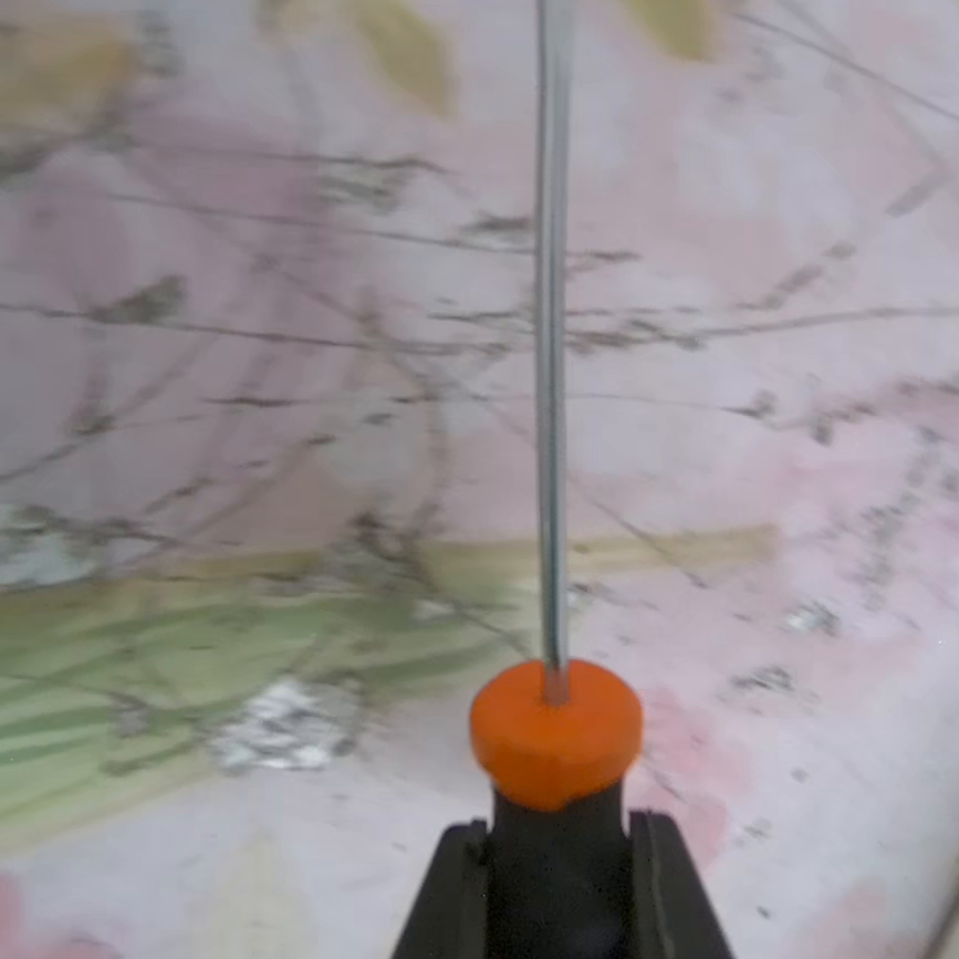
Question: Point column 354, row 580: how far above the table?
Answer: It's 0.0 inches up.

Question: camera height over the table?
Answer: It's 5.4 inches up.

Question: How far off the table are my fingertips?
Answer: The drop is 2.3 inches.

